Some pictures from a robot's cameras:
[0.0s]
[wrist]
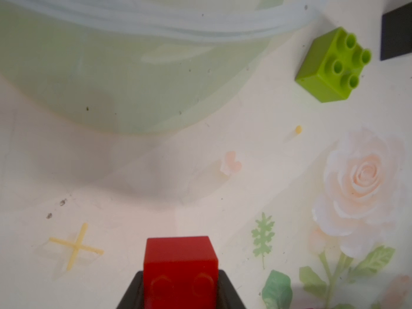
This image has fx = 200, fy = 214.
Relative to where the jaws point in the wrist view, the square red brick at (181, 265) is 23 mm up.
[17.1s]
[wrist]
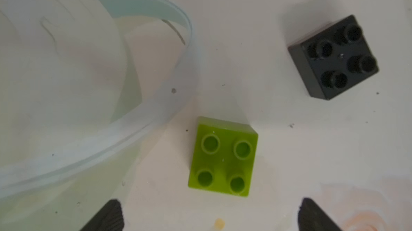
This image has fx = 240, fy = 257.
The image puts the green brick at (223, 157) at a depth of 124 mm.
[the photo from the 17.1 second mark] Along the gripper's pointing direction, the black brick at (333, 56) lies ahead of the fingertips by 56 mm.
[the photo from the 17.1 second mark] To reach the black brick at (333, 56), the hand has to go right.
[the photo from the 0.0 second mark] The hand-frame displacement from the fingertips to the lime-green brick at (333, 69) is 103 mm right, 85 mm up and 87 mm forward.
